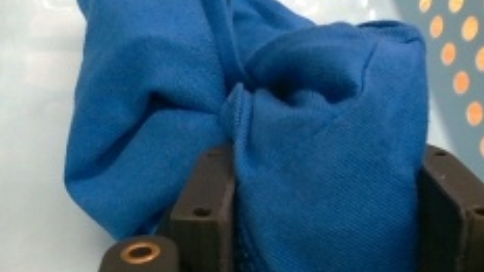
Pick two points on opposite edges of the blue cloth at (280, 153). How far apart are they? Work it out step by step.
Real size: about 7.6 cm
Edge pixels: (68, 144), (421, 159)
Apparent size = sqrt((421 - 68)^2 + (159 - 144)^2) = 353 px
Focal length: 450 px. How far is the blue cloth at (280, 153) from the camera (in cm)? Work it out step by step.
Depth = focal length * real size / apparent size = 450 * 7.6 / 353 = 9.7 cm
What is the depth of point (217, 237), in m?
0.070
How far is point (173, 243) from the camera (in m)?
0.069
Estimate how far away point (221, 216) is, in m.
0.070
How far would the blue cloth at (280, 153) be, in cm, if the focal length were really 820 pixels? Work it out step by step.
Depth = focal length * real size / apparent size = 820 * 7.6 / 353 = 17.7 cm
